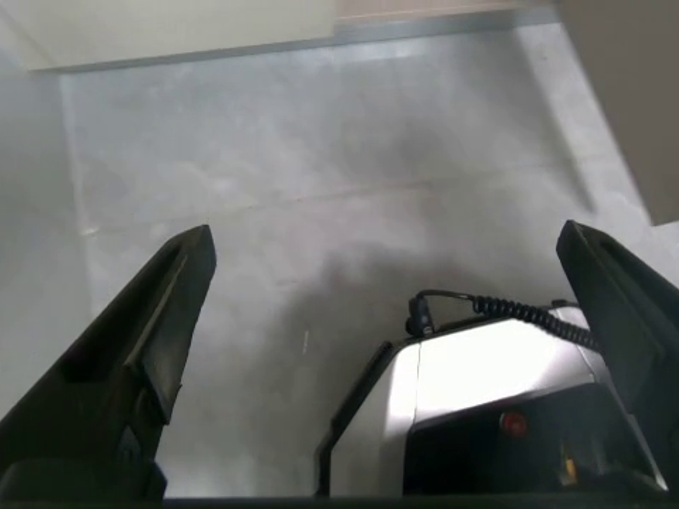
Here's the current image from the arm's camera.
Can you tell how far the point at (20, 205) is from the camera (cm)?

57.5 centimeters

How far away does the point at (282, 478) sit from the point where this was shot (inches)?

29.2 inches

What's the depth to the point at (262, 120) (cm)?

79.7 centimeters

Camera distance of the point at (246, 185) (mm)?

782 millimeters

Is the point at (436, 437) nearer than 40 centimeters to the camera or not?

No

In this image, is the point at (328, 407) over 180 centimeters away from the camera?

No

